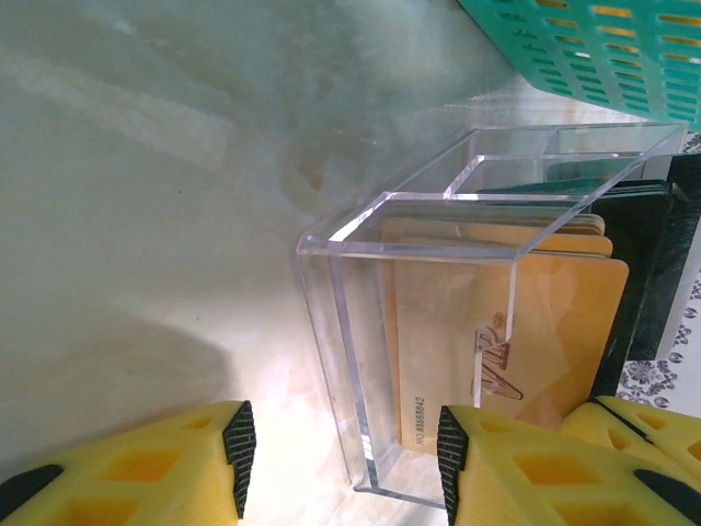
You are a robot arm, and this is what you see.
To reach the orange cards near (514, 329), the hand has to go right.
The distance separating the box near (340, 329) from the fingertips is 1.4 inches.
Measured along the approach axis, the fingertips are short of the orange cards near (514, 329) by 0.9 inches.
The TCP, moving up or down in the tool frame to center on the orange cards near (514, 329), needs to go 0.4 inches up.
